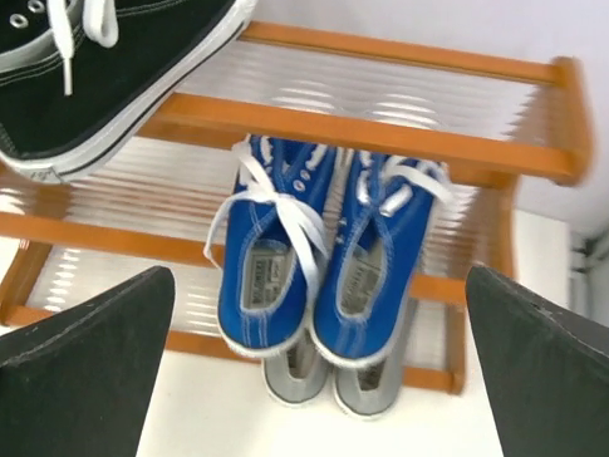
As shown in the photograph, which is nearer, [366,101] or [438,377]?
[366,101]

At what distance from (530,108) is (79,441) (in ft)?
1.24

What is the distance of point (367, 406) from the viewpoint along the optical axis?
1.465 ft

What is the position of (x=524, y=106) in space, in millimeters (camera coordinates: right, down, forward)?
(174, -97, 376)

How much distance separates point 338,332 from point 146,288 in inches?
9.09

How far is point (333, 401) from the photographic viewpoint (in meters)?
0.52

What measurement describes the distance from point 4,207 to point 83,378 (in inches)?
18.06

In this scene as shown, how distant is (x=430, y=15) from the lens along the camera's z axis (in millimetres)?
449

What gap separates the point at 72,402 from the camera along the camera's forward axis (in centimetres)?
9.4

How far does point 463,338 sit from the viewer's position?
20.29 inches

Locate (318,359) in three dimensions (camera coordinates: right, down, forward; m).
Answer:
(0.013, 0.117, 0.444)

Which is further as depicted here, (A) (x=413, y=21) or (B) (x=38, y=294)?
(B) (x=38, y=294)

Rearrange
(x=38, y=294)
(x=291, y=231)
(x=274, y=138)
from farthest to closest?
(x=38, y=294), (x=274, y=138), (x=291, y=231)

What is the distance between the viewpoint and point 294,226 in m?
0.35

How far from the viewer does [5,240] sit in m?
0.59

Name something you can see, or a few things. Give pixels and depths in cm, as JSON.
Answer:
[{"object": "grey heels", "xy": [369, 394], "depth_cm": 42.5}]

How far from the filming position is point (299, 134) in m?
0.32

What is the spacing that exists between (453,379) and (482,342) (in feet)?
1.32
